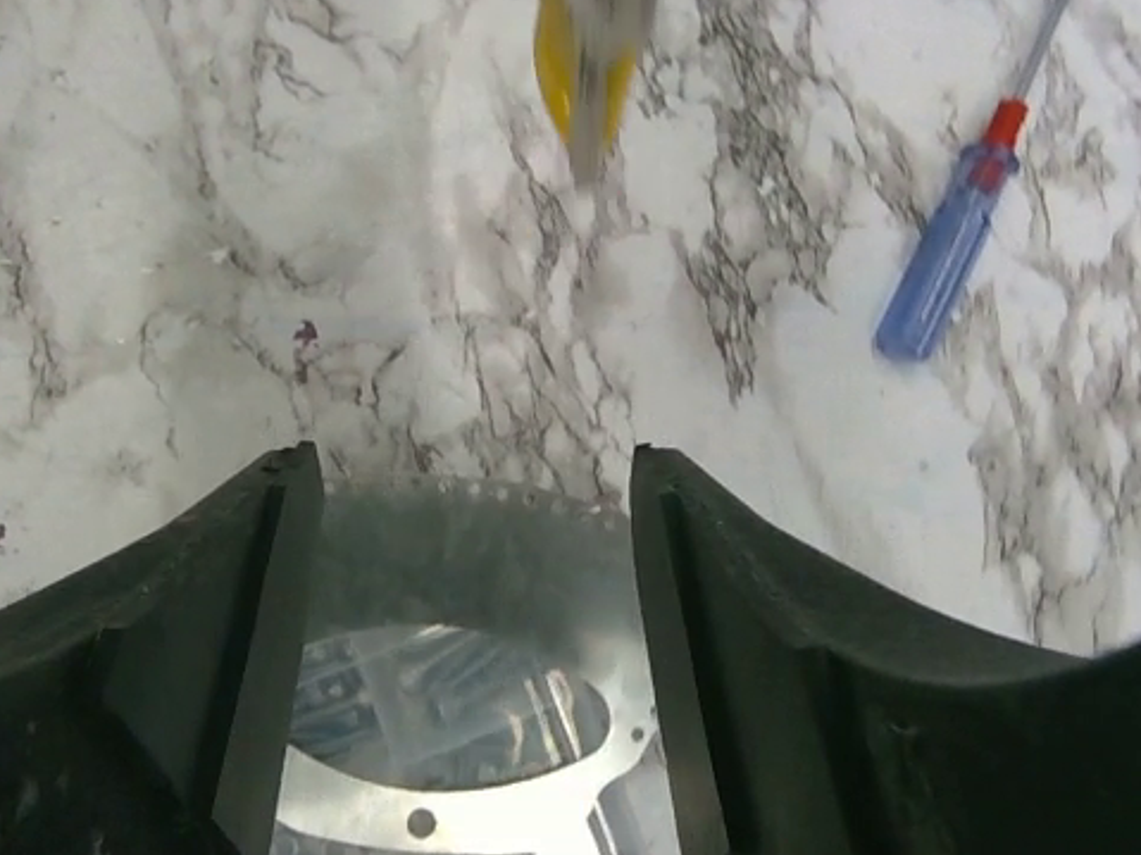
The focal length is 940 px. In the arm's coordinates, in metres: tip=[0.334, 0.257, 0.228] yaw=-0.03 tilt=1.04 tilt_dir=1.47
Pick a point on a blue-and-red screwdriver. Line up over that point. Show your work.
Blue-and-red screwdriver: at (956, 234)
Where the gripper would land: (437, 494)
Error right in the image ≈ 0.210 m
Error up in the image ≈ 0.101 m
Image right, in the arm's axes = (cos(yaw), sin(yaw)) = (cos(-0.03), sin(-0.03)) = (1.000, -0.030)
Image up, in the arm's axes = (-sin(yaw), cos(yaw)) = (0.030, 1.000)
Move = error right × image right + error up × image up = 0.210 × (1.000, -0.030) + 0.101 × (0.030, 1.000) = (0.213, 0.095) m
New position = tip + move = (0.334, 0.257) + (0.213, 0.095) = (0.547, 0.352) m
Distance to move = √(0.213² + 0.095²) = 0.233 m
Lined up before moving (within 0.02 m)? 0.233 ≥ 0.02, so no
